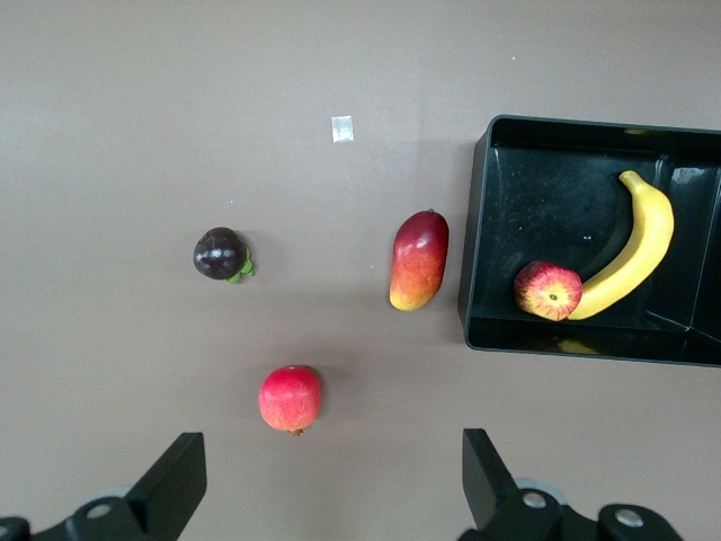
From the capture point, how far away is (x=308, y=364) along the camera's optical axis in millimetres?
575

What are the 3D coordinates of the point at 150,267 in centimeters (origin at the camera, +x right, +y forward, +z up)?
(-27.4, 55.7, 1.0)

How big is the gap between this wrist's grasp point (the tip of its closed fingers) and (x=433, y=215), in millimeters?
369

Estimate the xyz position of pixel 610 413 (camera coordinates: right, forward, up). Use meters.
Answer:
(0.328, 0.578, -0.184)

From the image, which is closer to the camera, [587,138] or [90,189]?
[587,138]

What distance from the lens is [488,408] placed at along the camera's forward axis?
1.904 feet

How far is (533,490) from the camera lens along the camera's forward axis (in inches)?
4.30

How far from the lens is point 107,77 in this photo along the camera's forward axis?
1.697 ft

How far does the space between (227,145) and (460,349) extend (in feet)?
1.272

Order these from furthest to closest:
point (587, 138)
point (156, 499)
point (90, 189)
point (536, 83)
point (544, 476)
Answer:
point (544, 476), point (90, 189), point (536, 83), point (587, 138), point (156, 499)

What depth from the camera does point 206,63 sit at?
1.677ft

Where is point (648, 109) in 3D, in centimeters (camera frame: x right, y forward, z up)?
(33.5, 51.0, 19.5)

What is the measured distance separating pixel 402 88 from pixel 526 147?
0.163 m

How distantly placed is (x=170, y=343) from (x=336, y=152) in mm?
329

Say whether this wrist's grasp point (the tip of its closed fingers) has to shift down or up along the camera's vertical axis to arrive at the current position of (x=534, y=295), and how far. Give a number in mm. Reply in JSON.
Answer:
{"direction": "up", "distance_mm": 39}

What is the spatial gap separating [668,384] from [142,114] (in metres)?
0.751

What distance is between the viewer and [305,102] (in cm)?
51.5

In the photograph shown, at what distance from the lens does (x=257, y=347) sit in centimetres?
57.3

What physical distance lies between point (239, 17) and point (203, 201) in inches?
8.55

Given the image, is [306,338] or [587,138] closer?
[587,138]

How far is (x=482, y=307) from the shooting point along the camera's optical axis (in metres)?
0.556

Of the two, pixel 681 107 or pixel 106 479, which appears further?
pixel 106 479

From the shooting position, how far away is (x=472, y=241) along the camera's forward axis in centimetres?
47.3

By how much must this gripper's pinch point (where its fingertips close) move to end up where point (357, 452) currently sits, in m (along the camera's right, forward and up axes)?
(0.002, 0.432, -0.180)

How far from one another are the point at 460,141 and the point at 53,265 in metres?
0.539

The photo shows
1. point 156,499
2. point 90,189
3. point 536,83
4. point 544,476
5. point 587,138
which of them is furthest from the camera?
point 544,476

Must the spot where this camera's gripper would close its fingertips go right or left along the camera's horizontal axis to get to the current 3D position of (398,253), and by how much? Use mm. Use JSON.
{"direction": "right", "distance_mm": 50}
